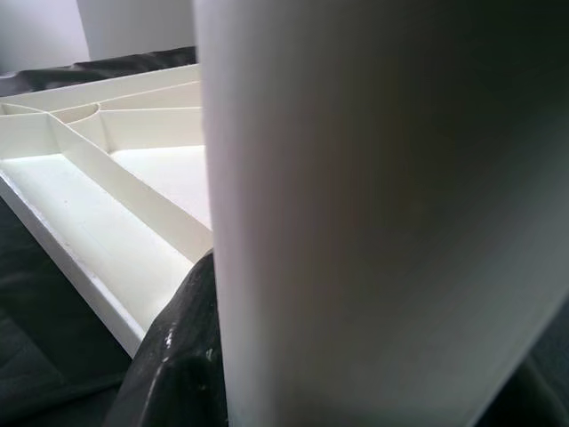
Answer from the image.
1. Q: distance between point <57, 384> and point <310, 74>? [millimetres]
158 mm
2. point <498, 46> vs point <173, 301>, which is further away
point <173, 301>
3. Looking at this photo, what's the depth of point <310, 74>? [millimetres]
48 mm
